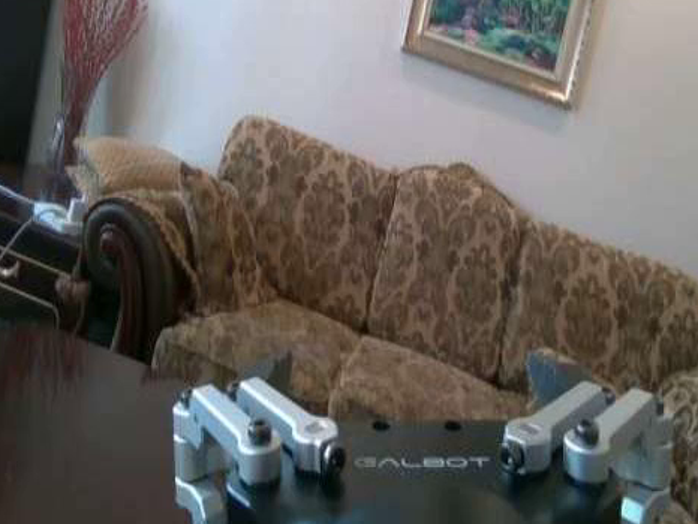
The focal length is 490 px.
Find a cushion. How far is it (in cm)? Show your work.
Location: (441, 286)
Edges: (381, 259), (508, 280)
Size in the image = √((508 − 381)² + (280 − 259)²) = 129 px
Real size ≈ 52.1 cm
Depth = focal length × real size ÷ size in the image = 490 × 52.1 ÷ 129 = 197.9 cm
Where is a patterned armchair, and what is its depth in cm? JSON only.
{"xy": [408, 286], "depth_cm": 197.7}
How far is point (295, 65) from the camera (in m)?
2.38
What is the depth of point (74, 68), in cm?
228.3
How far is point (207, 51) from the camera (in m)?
2.43
